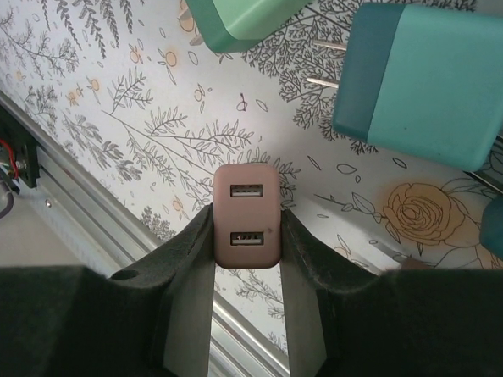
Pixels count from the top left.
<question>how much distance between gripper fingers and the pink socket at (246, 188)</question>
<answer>0.9 in</answer>
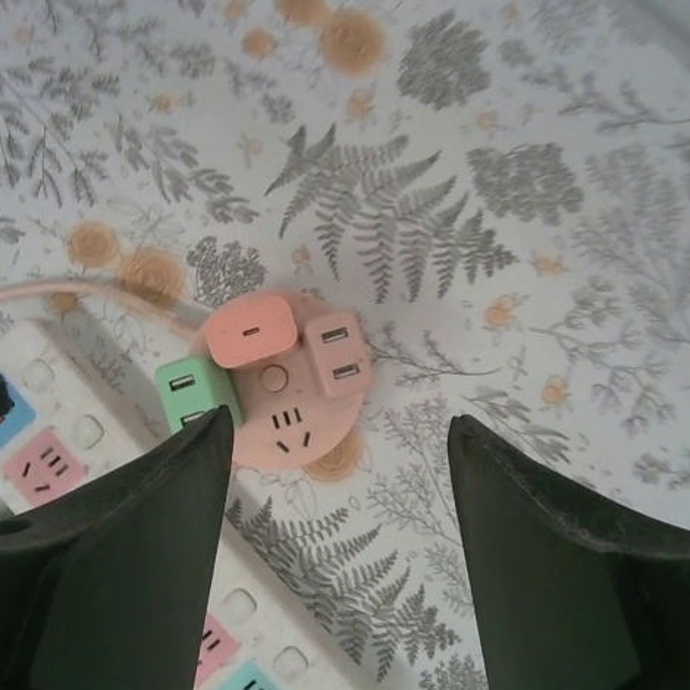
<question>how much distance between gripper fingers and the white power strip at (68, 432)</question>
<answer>8.9 in</answer>
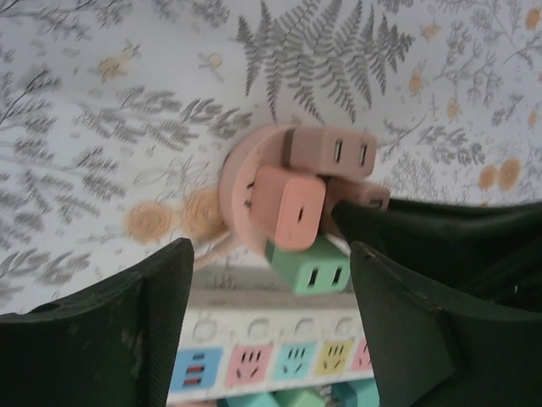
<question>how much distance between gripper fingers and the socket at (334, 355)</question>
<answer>7.6 in</answer>
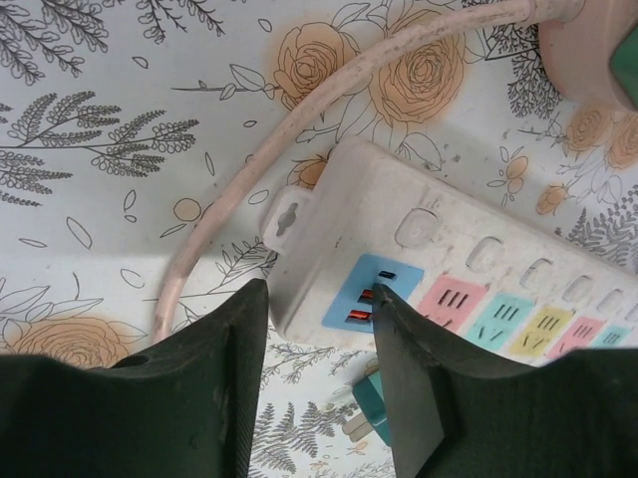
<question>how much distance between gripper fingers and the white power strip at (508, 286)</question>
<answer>3.7 in</answer>
